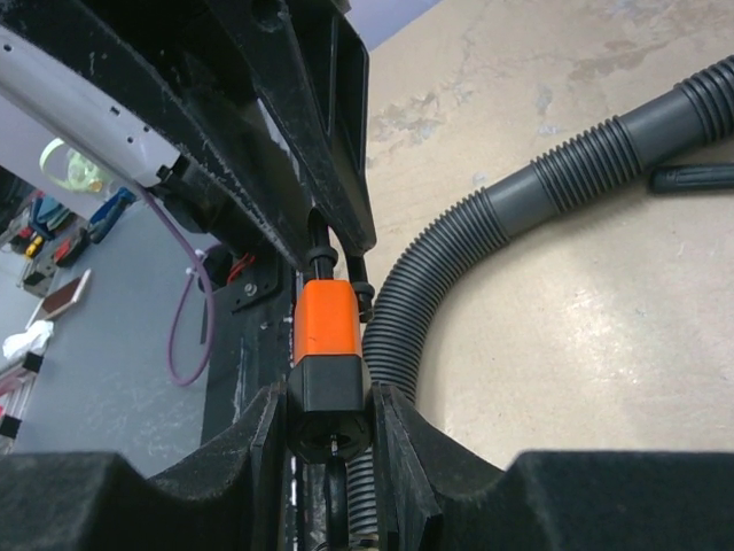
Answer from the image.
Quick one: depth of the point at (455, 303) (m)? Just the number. 0.396
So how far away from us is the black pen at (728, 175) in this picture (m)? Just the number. 0.317
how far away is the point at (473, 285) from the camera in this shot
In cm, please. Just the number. 39.6
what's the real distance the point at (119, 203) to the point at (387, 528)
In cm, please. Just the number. 94.6
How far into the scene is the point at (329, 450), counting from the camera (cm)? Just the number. 12.5
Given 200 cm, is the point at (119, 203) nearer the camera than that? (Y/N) Y.
